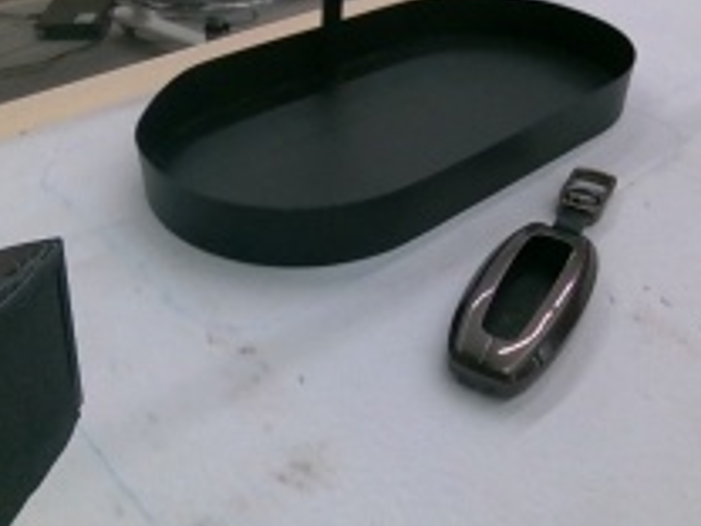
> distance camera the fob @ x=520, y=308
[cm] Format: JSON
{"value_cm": 26.4}
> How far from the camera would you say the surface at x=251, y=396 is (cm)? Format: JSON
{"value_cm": 24.9}
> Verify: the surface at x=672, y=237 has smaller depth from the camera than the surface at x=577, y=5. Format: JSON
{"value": true}
